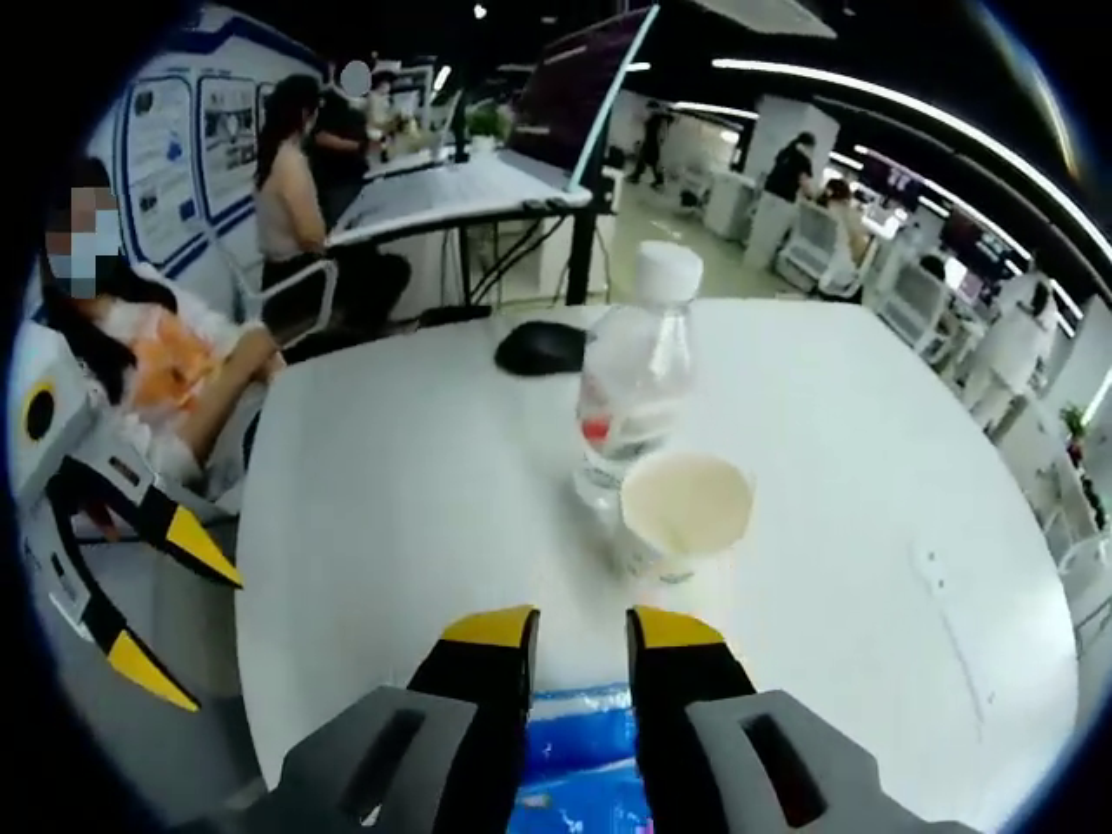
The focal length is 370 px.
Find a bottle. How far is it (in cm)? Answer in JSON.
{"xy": [638, 374], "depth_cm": 16.7}
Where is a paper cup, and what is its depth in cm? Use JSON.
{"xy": [685, 504], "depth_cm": 18.7}
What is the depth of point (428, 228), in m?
0.29
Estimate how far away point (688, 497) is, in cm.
19.1
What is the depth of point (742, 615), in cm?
20.9
